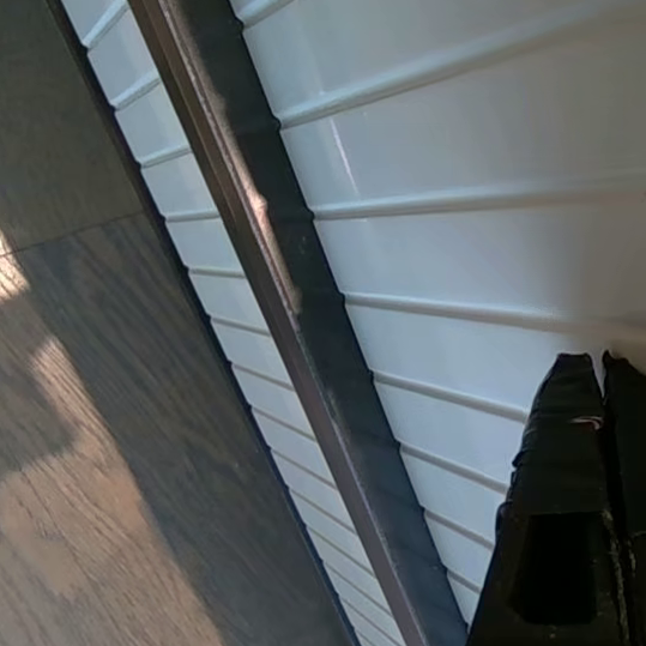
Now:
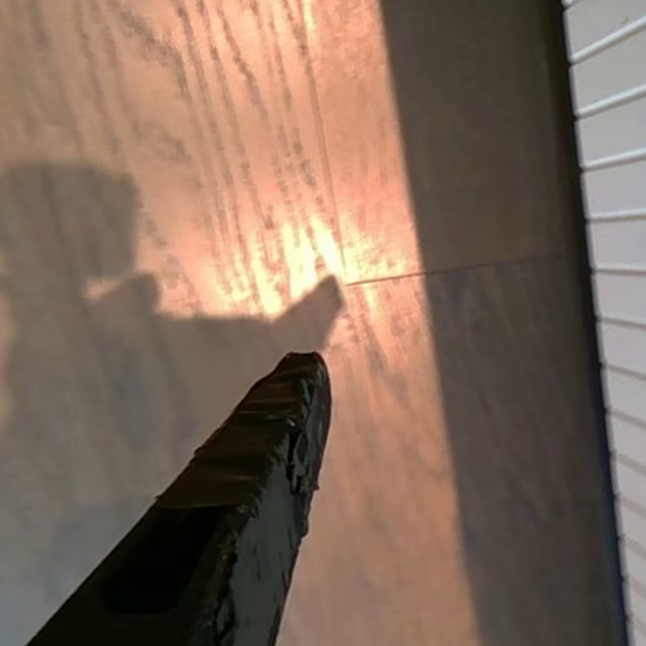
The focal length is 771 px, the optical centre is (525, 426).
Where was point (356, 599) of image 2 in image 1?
[49, 617]
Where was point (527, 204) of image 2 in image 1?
[117, 150]
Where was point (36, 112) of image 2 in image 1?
out of view
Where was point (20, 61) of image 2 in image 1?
out of view
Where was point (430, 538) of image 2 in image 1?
[118, 532]
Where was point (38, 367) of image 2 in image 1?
out of view
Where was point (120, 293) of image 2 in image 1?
out of view
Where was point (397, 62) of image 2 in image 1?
out of view
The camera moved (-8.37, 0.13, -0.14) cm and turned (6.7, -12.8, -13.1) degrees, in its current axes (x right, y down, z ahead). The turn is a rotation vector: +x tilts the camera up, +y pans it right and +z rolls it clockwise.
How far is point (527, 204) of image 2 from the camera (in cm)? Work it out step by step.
Same point in image 1: (117, 150)
Lens distortion: small
Corrected for the turn = (117, 150) rotated by (-6.7, 12.8, 13.1) degrees = (380, 208)
Parallax in x = 380 - 527 = -147 px
Pixels from centre = 380 - 525 = -145 px
Depth = (focal length · move right - pixels from centre · move ahead) / parallax = (771 · (-8.37) - (-145) · (-0.14)) / (-147) = (-6453.27 - 20.3) / (-147) = -6473.57 / (-147) = 44.0 cm
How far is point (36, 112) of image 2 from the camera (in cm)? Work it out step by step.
Same point in image 1: out of view, so can't triangulate
Estimated depth ≈ 34.0 cm
